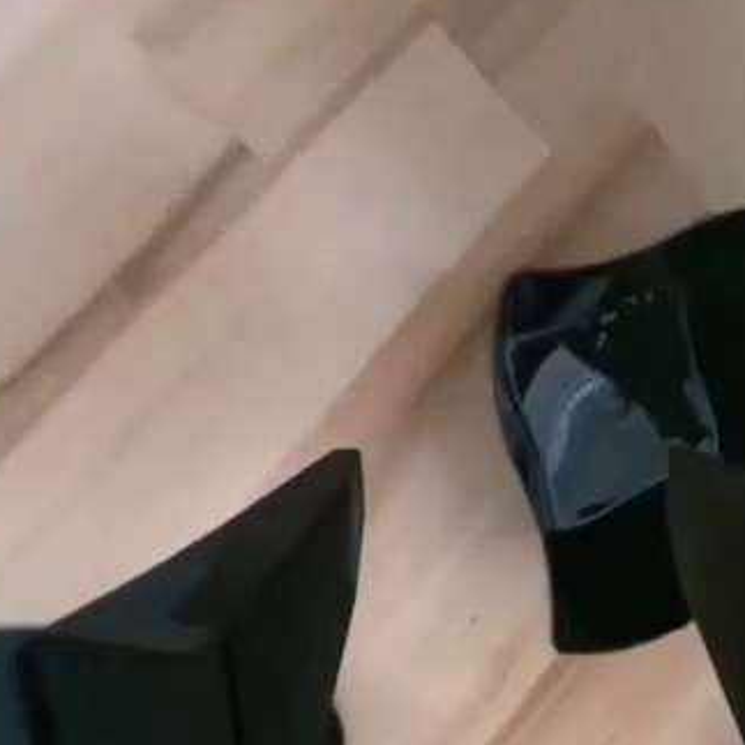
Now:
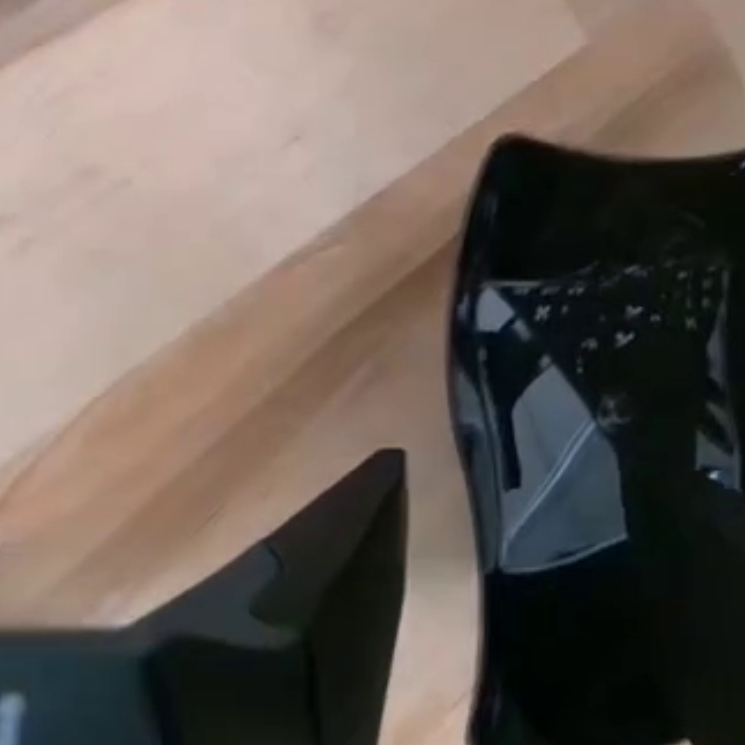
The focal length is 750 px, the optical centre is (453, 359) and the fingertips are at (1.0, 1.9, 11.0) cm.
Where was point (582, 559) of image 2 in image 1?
[608, 513]
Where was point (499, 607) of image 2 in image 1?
[560, 566]
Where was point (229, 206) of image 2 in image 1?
[336, 315]
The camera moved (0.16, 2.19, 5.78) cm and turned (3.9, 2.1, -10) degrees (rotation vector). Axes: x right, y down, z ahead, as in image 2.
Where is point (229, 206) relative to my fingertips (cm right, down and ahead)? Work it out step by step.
Same point in image 1: (336, 315)
Lens distortion: small
Corrected for the turn = (336, 315) rotated by (-3.9, -2.1, 10) degrees = (313, 344)
Parallax in y = 344 - 206 = 138 px
Pixels from centre = 344 - 359 = -15 px
Depth = (focal length * move down - pixels from centre * move ahead) / parallax = (750 * 2.19 - (-15) * 5.78) / 138 = (1642.5 - (-86.7)) / 138 = 1729.2 / 138 = 12.5 cm
Right of the camera = (x - centre x) * depth / focal length = (229 - 453) * 12.5 / 750 = -3.7 cm
Down from the camera = (y - centre y) * depth / focal length = (206 - 359) * 12.5 / 750 = -2.5 cm
From the fingertips = (right, down, depth) - fingertips = (-3.7, -2.5, 12.5) - (1.0, 1.9, 11.0) = (-4.7, -4.4, 1.5) cm
Between the fingers? no
